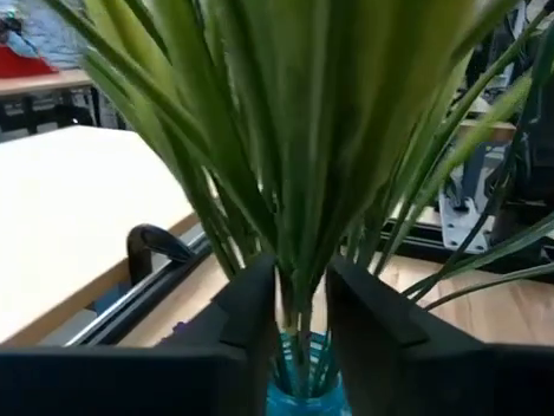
How far should you strafe to line up with the gathered stems at x=298, y=274? 0.3 centimetres to the left
